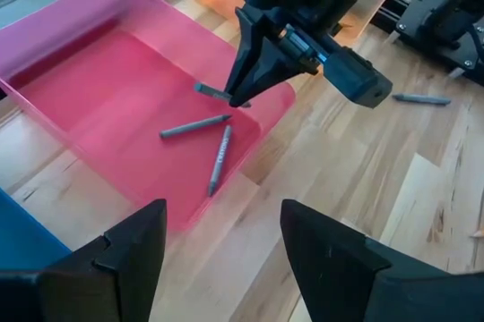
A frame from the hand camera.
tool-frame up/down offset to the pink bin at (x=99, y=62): Up 5.2 cm
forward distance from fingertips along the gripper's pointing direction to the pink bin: 27.7 cm
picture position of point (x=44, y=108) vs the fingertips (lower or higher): Higher
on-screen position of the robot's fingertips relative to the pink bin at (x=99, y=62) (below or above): Below
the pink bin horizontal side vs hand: Left
